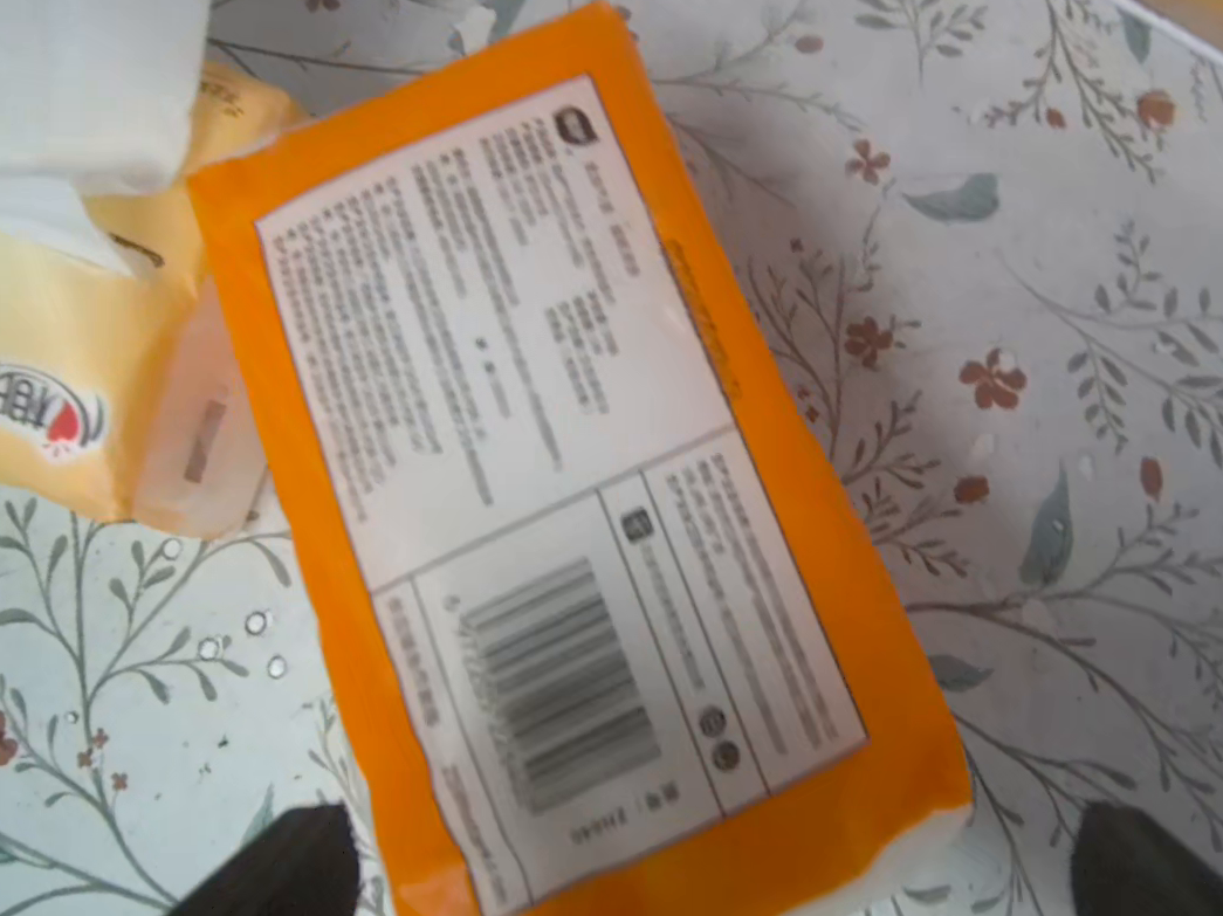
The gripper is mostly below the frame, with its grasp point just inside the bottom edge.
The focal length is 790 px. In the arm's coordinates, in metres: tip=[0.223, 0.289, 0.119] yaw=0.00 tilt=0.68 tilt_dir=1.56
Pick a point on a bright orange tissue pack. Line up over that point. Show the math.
Bright orange tissue pack: at (647, 714)
Going straight down, the gripper lands at: (715, 795)
Gap right in the image ≈ -0.011 m
Gap up in the image ≈ 0.012 m
Image right, in the arm's axes = (cos(yaw), sin(yaw)) = (cos(0.00), sin(0.00)) = (1.000, 0.000)
Image up, in the arm's axes = (-sin(yaw), cos(yaw)) = (0.000, 1.000)
Move = gap right · image right + gap up · image up = -0.011 · (1.000, 0.000) + 0.012 · (0.000, 1.000) = (-0.011, 0.012) m
Goal = tip + move = (0.223, 0.289) + (-0.011, 0.012) = (0.212, 0.301) m
Distance to move = √((-0.011)² + 0.012²) = 0.016 m
Lined up before moving (within 0.02 m)? 0.016 < 0.02, so yes
